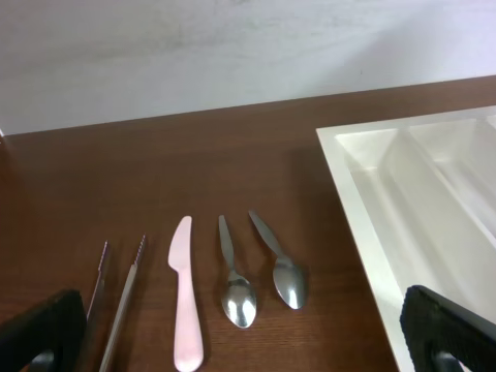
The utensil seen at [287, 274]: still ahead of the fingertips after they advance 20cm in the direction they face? nope
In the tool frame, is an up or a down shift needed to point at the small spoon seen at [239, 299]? down
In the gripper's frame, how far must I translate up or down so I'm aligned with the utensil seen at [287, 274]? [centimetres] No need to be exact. 12cm down
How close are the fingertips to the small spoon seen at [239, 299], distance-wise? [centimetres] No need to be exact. 18cm
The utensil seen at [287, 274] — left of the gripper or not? nope
